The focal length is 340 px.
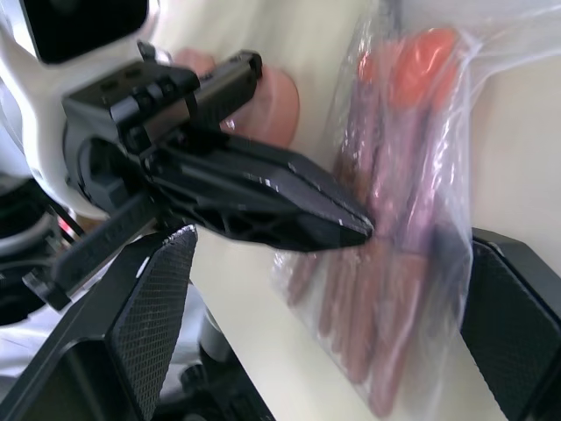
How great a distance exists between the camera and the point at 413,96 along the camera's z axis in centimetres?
9.9

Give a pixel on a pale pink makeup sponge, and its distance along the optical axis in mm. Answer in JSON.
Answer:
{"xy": [273, 103], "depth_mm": 159}

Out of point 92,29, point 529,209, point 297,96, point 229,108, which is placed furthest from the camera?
point 297,96

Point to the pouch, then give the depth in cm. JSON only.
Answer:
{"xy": [412, 176], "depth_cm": 9.7}

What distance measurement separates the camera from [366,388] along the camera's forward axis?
4.23 inches

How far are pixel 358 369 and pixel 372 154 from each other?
0.07 metres

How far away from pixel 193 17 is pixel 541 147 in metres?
0.28

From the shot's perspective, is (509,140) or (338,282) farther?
(338,282)

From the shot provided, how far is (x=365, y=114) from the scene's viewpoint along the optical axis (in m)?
0.12

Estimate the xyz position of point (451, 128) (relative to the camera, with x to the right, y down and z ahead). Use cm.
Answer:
(4.7, -2.1, 9.2)

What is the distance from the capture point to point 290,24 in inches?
7.00

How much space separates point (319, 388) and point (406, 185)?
82mm

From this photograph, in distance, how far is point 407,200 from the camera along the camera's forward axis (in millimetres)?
97

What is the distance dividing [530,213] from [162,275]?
8.8 cm

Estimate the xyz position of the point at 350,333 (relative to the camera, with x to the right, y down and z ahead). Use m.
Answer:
(0.024, 0.043, 0.115)

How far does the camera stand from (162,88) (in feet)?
0.35

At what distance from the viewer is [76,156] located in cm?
11.5

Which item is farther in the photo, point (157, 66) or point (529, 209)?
point (157, 66)

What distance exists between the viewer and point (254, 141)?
0.361 feet
